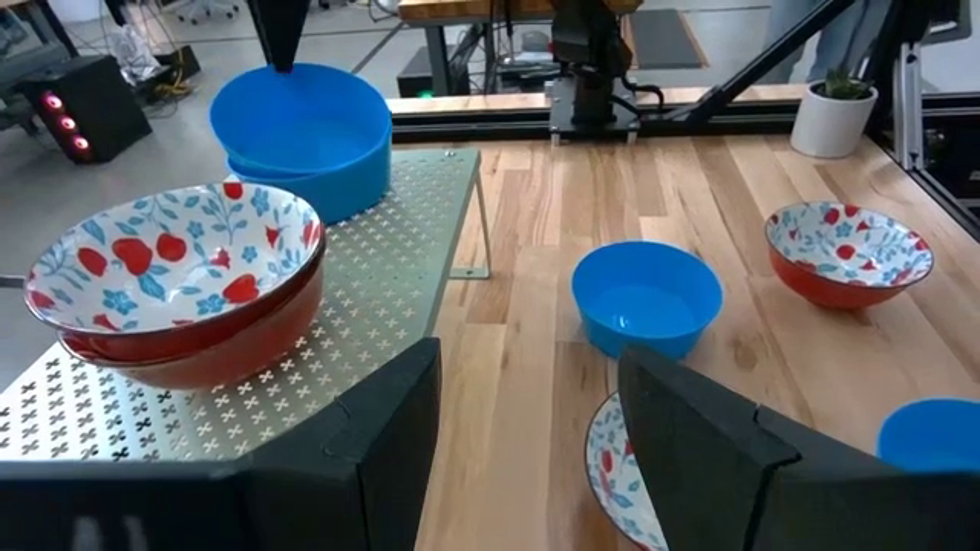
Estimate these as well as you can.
Q1. Would it be wrong to say the solid blue mini bowl at pixel (x=645, y=285) is in the right half of the picture?
(A) yes
(B) no
A1. B

Q2. If the photo were rotated 180 degrees, which side would the floral bowl at pixel (x=164, y=274) end up on, left or right?
(A) right
(B) left
A2. A

